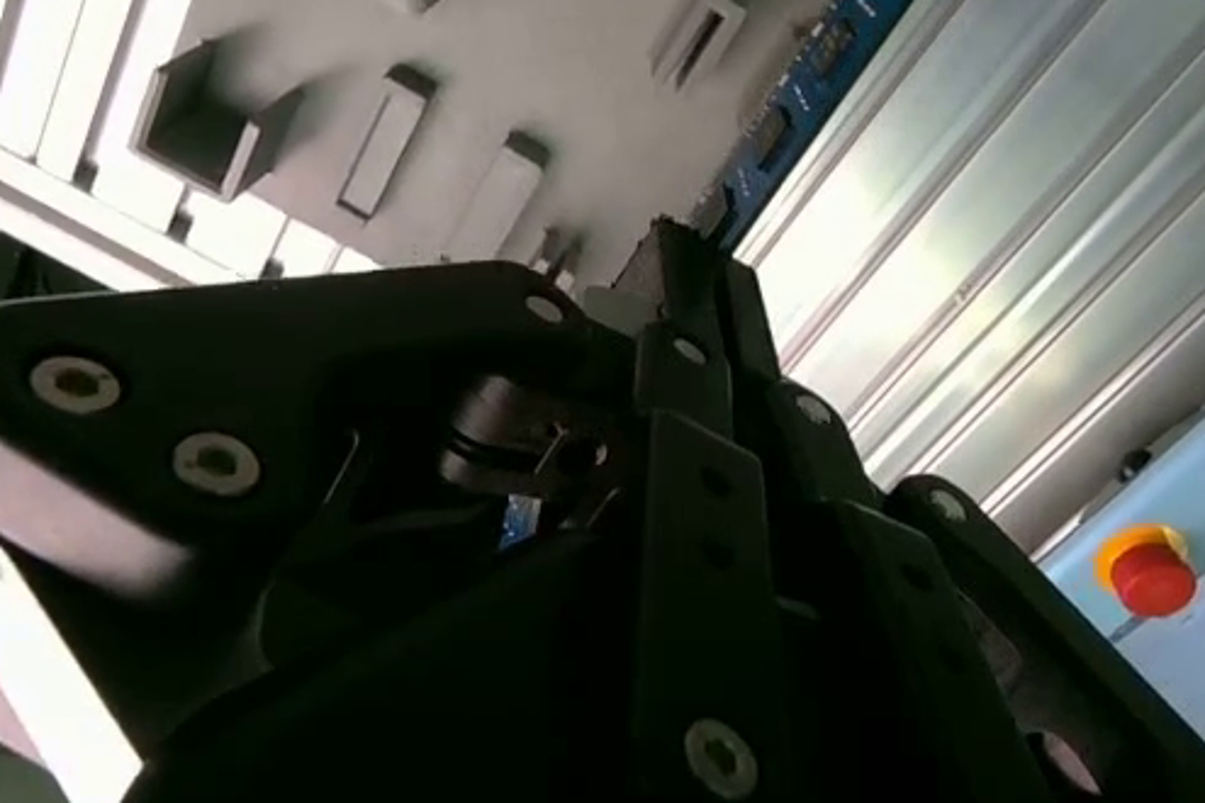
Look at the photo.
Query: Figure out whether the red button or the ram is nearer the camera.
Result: the ram
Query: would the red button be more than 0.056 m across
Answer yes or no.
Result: no
